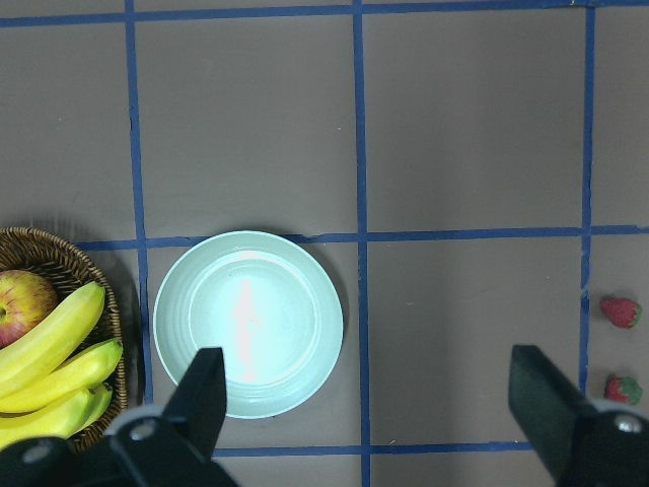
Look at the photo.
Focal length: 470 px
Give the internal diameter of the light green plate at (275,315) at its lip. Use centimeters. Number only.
18.5
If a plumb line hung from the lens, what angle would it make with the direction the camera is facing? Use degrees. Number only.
5
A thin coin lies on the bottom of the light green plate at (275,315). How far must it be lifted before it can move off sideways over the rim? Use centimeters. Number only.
1.9
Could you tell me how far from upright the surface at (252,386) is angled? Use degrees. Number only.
76
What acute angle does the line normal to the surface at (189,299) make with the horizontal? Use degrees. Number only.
72
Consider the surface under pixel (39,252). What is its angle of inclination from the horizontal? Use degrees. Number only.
41
